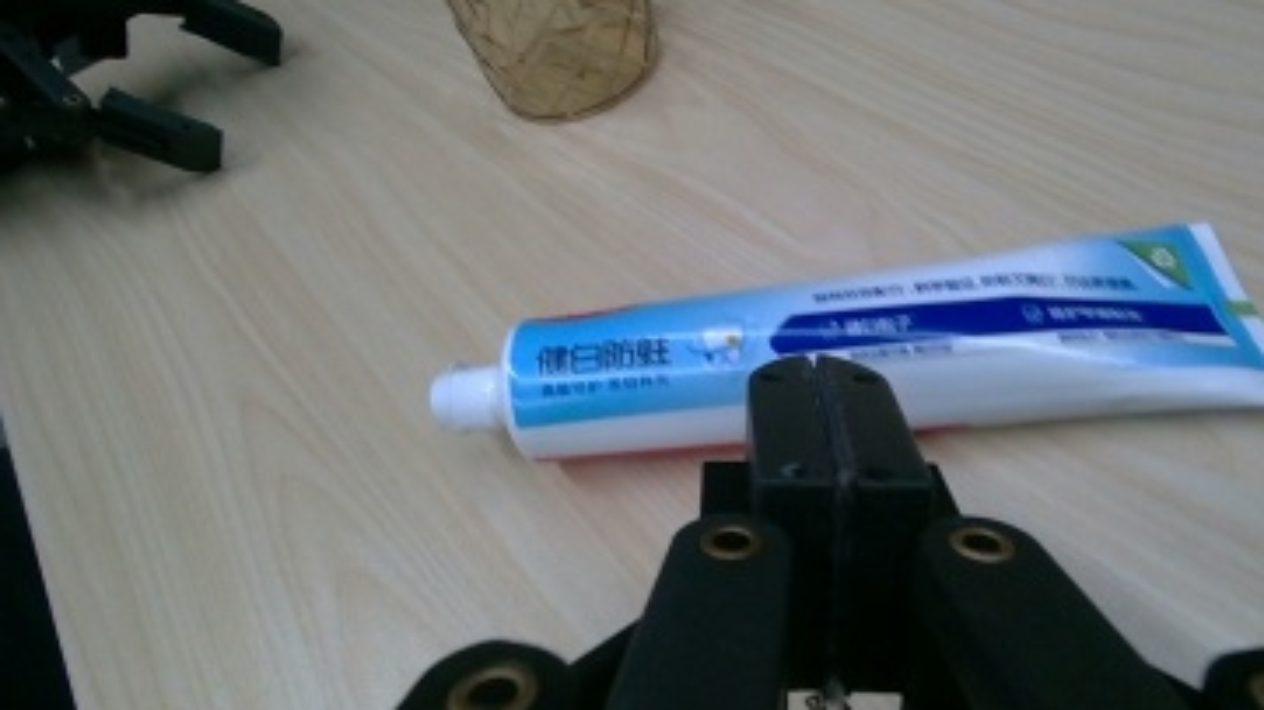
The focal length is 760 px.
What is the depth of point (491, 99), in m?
0.321
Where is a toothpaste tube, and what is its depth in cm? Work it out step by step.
Pixel: (1094, 327)
Endpoints: (450, 370), (1257, 315)
Size in pixels = sqrt((1257 - 450)^2 + (370 - 315)^2) = 809 px
Actual size ≈ 20.5 cm
Distance = focal length * actual size / size in pixels = 760 * 20.5 / 809 = 19.3 cm
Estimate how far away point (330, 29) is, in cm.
39.3
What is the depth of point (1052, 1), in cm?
28.4
